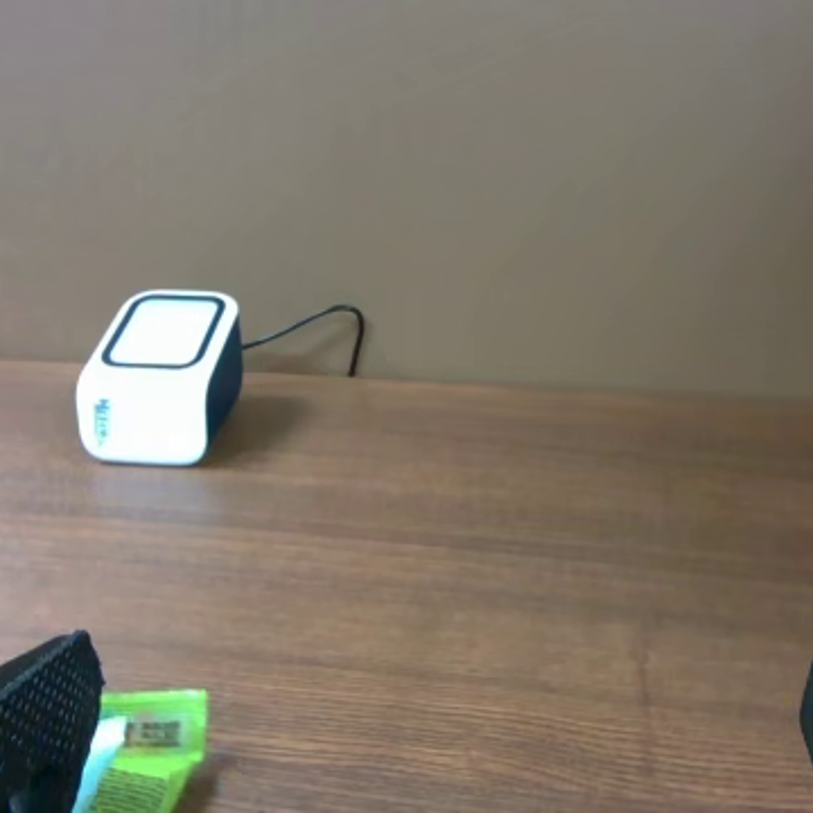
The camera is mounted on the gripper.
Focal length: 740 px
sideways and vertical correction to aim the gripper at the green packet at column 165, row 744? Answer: 114 mm left / 171 mm down
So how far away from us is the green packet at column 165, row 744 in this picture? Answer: about 288 mm
